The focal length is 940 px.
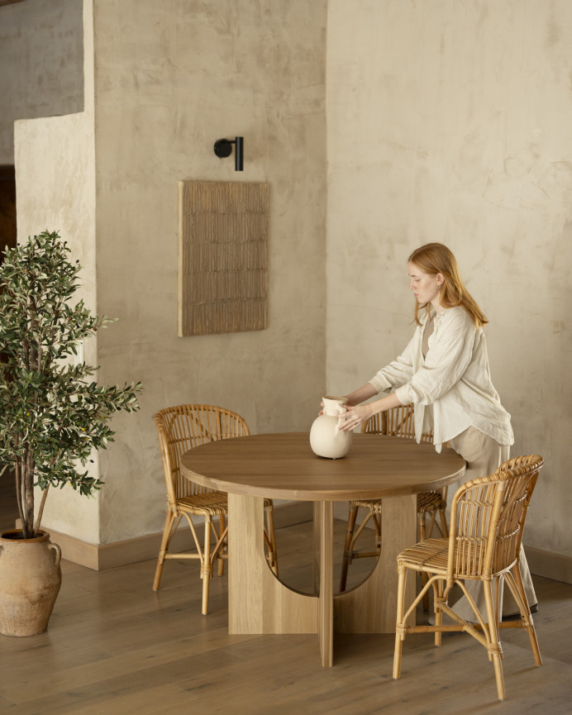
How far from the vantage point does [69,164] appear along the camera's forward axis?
194 inches

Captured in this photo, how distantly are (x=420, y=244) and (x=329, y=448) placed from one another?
191 centimetres

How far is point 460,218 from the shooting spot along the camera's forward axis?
5180mm

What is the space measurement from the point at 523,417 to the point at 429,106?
1819 mm

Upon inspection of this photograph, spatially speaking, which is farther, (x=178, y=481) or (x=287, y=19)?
(x=287, y=19)

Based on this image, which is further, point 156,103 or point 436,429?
point 156,103

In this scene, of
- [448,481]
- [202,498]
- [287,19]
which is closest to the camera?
[448,481]

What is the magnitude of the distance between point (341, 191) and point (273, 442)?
2.13m

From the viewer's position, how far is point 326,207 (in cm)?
596

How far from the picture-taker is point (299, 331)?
5.89 metres

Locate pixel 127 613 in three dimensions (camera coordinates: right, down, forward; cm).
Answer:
(-73, 119, 435)

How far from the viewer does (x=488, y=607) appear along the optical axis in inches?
138

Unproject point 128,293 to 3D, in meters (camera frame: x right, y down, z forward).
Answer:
(-0.84, -0.34, 4.97)

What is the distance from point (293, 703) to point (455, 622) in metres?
1.04

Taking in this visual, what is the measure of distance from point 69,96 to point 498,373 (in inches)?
162

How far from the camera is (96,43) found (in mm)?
4727

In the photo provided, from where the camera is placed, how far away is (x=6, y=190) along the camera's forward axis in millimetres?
8438

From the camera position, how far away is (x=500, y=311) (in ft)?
16.5

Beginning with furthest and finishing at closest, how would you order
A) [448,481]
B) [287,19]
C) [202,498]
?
1. [287,19]
2. [202,498]
3. [448,481]

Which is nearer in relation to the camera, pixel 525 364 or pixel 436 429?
pixel 436 429

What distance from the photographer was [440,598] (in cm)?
377

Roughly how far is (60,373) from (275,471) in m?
1.08

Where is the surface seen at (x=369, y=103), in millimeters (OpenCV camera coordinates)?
(499, -1523, 5625)
